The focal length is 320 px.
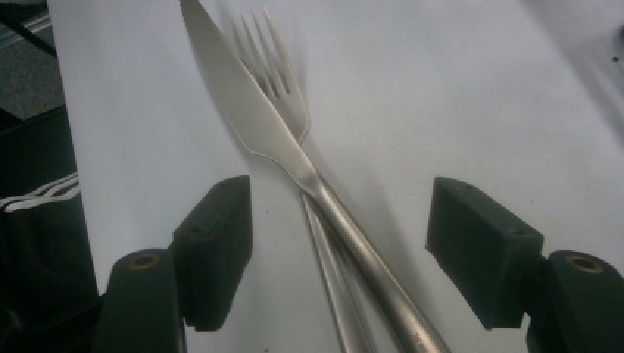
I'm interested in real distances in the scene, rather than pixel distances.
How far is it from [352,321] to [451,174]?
7.7cm

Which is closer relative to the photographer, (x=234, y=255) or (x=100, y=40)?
(x=234, y=255)

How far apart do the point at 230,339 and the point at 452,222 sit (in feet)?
0.35

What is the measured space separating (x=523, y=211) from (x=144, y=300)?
0.14 meters

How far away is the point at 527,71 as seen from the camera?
0.15 m

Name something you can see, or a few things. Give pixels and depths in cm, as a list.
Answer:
- steel knife [275, 143]: 14.4 cm
- steel fork [275, 75]: 16.2 cm

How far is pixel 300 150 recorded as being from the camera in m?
0.14

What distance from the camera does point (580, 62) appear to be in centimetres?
14.6

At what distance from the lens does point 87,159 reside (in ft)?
0.55

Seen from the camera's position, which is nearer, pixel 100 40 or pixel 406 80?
pixel 406 80

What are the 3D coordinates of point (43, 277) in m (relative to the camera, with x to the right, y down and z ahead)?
(-0.161, 0.060, 0.191)

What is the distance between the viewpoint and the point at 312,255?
14.3cm

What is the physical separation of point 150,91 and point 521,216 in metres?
0.19

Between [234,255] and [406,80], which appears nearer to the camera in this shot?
[234,255]

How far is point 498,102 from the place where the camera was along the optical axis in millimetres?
147

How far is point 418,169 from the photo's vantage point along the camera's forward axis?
145mm

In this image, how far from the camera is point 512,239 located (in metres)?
0.07

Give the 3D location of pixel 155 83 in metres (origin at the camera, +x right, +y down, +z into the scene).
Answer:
(-0.084, -0.051, 0.172)
